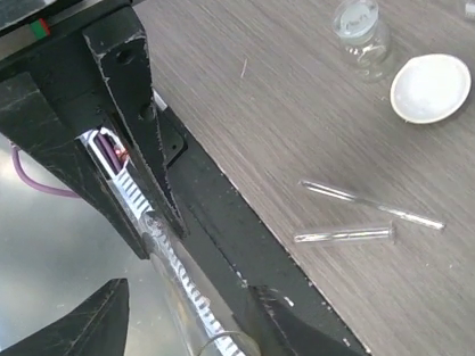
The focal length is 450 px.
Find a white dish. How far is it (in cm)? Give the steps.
Location: (433, 83)
Opposite edges: (431, 55), (431, 122)
Size in pixels = 122 − 55 = 67 px
Actual size ≈ 6.3 cm
Distance from the camera = focal length × actual size / size in pixels = 450 × 6.3 / 67 = 42.3 cm
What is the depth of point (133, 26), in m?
0.162
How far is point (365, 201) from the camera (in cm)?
44.2
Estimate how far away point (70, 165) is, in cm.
19.8
